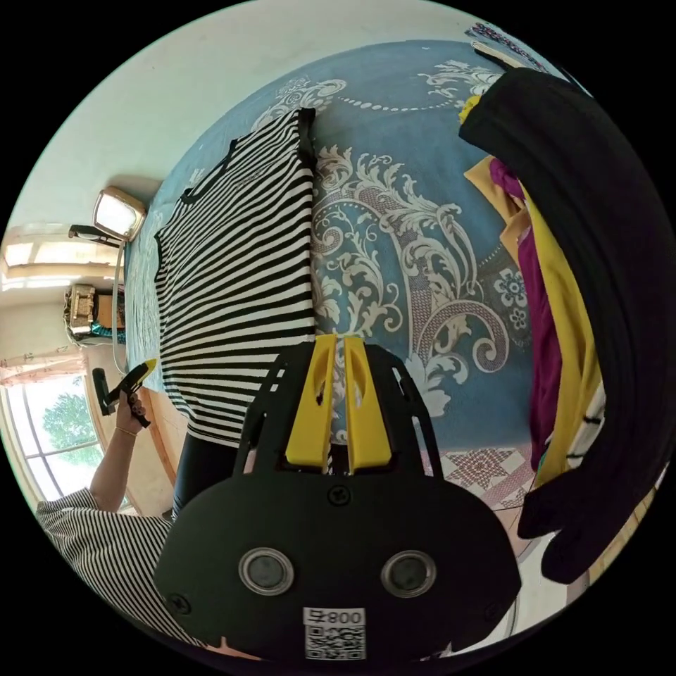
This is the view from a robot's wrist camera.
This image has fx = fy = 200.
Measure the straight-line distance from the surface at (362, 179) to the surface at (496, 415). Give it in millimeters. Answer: 311 mm.
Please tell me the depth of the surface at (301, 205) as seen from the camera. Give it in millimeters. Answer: 231 mm.
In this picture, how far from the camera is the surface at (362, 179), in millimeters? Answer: 200 mm.
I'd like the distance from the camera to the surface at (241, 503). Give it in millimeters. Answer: 41 mm.
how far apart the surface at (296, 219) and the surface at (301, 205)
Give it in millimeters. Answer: 21 mm.
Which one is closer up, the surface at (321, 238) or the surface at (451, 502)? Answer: The surface at (451, 502).
